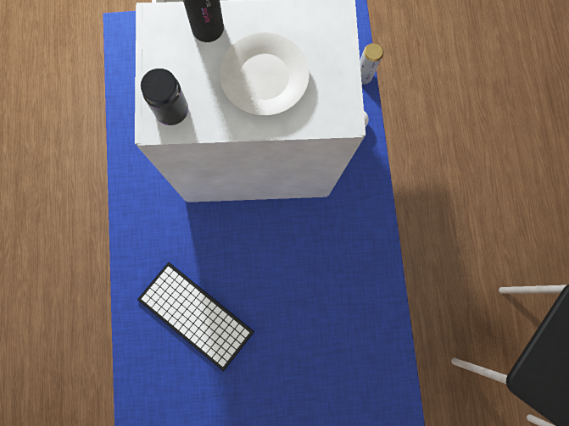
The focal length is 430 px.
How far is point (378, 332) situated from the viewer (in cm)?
116.0

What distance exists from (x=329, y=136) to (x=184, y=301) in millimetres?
632

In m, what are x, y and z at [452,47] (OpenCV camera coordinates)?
(0.812, -0.800, 2.149)

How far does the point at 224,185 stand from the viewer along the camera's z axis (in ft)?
3.444

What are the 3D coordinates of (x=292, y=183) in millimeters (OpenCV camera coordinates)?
(18, -72, 1057)

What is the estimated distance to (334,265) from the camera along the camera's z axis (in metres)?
1.189

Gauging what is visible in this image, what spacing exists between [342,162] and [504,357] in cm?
147.1

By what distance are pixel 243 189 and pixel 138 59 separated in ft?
1.359

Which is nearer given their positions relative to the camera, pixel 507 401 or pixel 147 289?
pixel 147 289

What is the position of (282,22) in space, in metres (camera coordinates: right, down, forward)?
(-0.004, -0.350, 0.803)

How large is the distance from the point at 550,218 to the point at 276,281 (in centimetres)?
149.1

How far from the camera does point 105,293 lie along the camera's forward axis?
1.863 m

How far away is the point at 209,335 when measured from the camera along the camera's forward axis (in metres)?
1.124

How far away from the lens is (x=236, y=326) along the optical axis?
44.65 inches

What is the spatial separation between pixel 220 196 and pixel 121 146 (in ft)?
1.102

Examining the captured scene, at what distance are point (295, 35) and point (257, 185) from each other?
0.381 metres

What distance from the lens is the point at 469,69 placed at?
2.130 meters

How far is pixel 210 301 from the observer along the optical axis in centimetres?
114.3

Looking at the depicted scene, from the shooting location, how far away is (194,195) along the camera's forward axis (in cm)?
112.9
